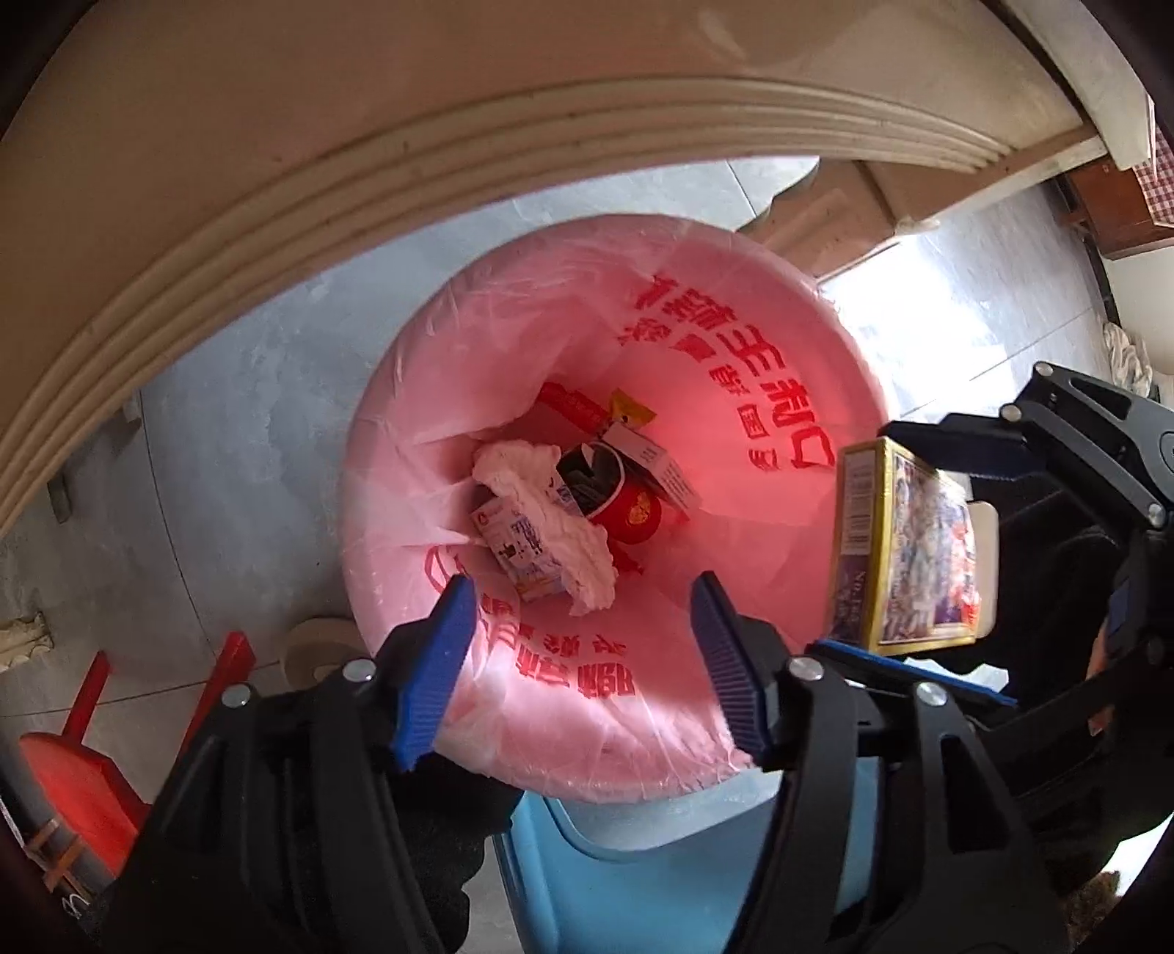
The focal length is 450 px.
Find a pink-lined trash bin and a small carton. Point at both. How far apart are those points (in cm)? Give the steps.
Pink-lined trash bin: pixel (596, 707), depth ≈ 22.1 cm
Small carton: pixel (654, 461), depth ≈ 33.1 cm
Gap in the image plane ≈ 14.2 cm
Depth gap = 33.1 - 22.1 = 11.0 cm
Straight-line distance = sqrt(gap in the image plane^2 + depth gap^2) = sqrt(14.2^2 + 11.0^2) = 18.0 cm
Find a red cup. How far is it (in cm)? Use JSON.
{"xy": [629, 514], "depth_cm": 36.9}
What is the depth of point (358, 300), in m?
0.393
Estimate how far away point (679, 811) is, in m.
0.277
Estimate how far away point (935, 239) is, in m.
0.549
